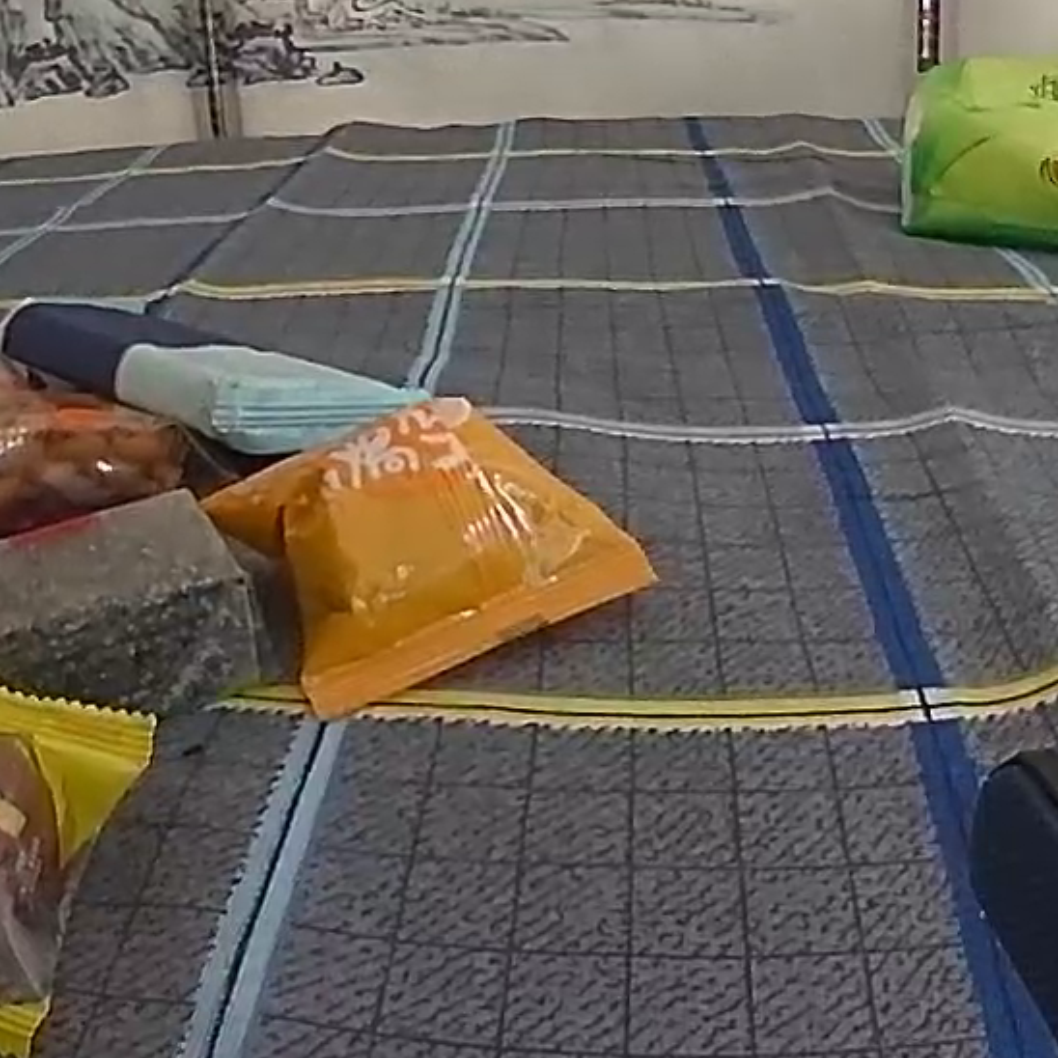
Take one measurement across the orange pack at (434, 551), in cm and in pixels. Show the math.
Real size ≈ 4.6 cm
Edges: (379, 424), (478, 653)
Size in pixels = √((478 − 379)² + (653 − 424)²) = 249 px
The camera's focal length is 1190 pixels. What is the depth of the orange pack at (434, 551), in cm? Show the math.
Depth = focal length × real size ÷ size in pixels = 1190 × 4.6 ÷ 249 = 22.0 cm
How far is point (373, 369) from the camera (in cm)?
34.9
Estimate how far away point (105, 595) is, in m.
0.198
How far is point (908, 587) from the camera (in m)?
0.229
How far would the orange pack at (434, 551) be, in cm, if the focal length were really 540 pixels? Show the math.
Depth = focal length × real size ÷ size in pixels = 540 × 4.6 ÷ 249 = 10.0 cm
